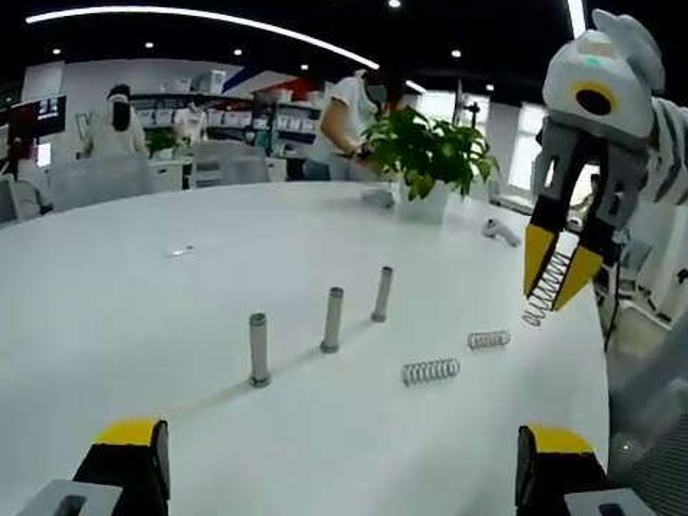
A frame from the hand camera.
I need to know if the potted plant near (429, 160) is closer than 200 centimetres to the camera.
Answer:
yes
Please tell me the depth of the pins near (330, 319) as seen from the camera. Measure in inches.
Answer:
Roughly 9.9 inches.
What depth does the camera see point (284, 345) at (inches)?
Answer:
Maybe 10.3 inches.
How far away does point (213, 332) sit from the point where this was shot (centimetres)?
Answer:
Estimated at 26.3 centimetres.
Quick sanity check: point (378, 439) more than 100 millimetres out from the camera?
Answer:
yes
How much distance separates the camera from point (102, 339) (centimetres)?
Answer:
That's 21.6 centimetres.
